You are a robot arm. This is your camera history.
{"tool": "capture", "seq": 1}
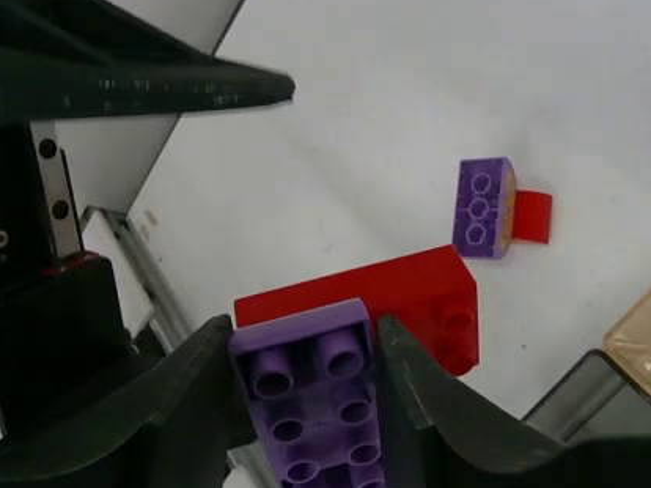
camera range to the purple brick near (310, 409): 14.6 cm
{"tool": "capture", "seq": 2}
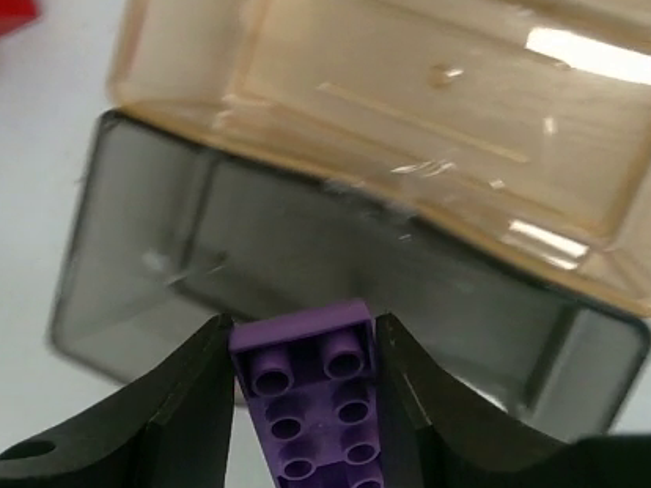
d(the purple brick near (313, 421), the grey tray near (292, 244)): 9.8 cm
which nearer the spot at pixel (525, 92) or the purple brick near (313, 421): The purple brick near (313, 421)
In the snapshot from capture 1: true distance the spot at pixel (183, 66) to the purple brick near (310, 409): 8.5 cm
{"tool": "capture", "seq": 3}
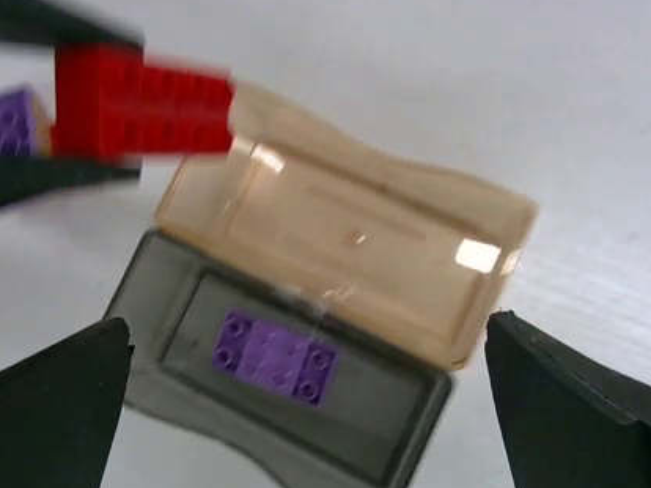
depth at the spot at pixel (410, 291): 33.0 cm
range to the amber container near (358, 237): 34.0 cm
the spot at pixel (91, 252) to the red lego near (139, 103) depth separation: 17.9 cm
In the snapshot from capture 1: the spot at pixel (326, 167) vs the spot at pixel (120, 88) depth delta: 39.2 cm
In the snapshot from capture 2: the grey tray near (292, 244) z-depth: 23.4 cm
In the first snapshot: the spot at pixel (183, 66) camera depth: 14.3 cm
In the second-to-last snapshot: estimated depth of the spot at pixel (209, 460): 10.7 cm
